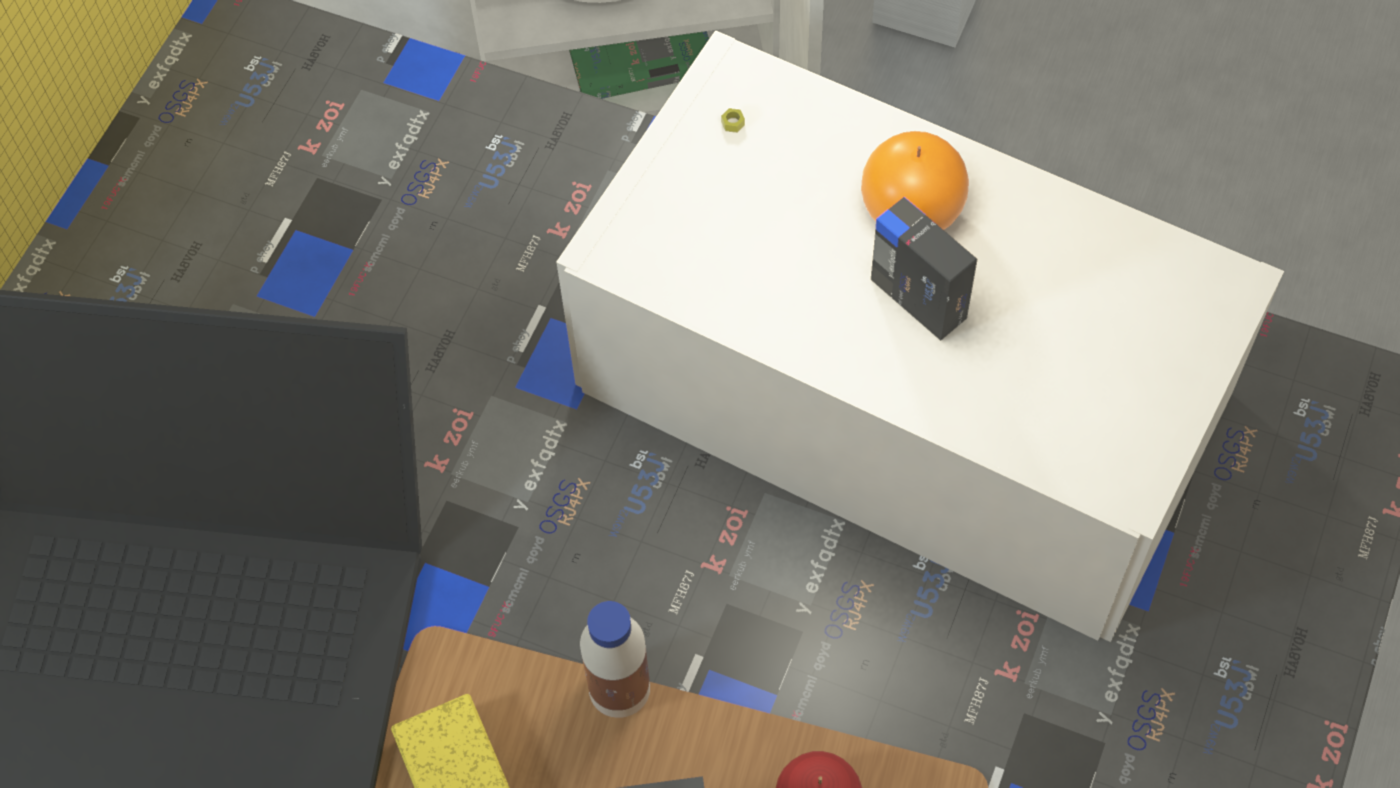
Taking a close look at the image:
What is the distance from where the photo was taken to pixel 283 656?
1.538 metres

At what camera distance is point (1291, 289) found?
269.7 centimetres

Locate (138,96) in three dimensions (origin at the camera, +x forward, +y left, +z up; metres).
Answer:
(1.813, 0.496, 0.263)

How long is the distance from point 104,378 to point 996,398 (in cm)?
65.0

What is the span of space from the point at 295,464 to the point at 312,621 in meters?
0.120

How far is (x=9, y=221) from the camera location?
5.574 ft

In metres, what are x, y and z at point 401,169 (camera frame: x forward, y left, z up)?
(1.769, 0.257, 0.194)

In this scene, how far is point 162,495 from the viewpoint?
1.573 m

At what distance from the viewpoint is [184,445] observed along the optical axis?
5.053 feet

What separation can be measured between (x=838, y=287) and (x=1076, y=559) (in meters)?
0.258

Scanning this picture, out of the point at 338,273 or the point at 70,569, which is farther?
the point at 338,273

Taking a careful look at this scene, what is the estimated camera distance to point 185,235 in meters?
1.742

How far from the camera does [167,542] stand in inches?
62.48

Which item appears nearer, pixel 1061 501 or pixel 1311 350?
pixel 1061 501

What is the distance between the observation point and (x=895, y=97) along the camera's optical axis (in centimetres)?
286.1

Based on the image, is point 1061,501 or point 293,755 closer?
point 1061,501

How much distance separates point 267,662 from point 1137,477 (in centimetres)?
65.3
